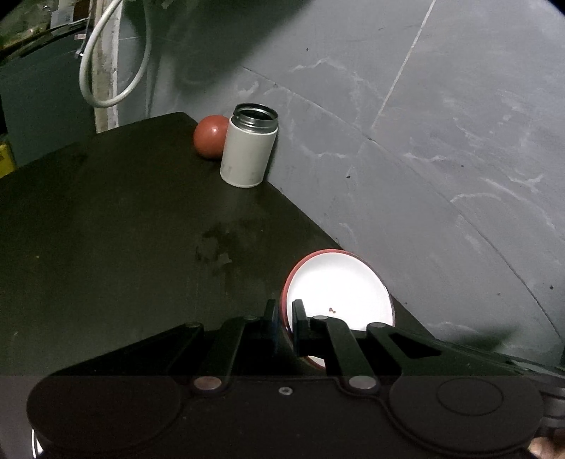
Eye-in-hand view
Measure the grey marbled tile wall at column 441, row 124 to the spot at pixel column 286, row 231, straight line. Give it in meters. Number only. 0.226
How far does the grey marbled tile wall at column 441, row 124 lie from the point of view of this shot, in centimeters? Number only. 19.8
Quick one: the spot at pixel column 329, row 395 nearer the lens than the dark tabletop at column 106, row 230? yes
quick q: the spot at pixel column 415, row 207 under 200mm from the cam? no
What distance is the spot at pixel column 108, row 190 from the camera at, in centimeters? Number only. 29.5
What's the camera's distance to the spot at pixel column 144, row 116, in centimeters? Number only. 62.0
